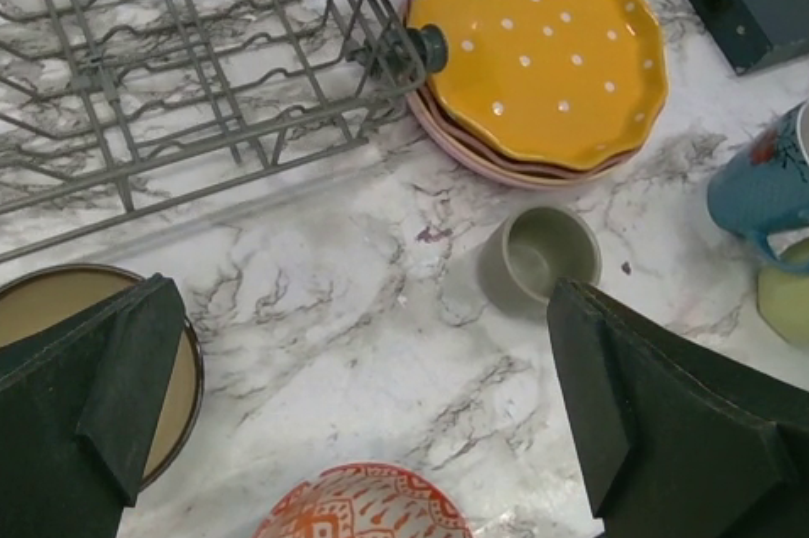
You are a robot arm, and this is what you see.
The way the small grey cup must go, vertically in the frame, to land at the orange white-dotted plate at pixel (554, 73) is up.
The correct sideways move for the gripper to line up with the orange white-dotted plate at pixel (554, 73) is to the right.
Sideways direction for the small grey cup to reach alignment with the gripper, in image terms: left.
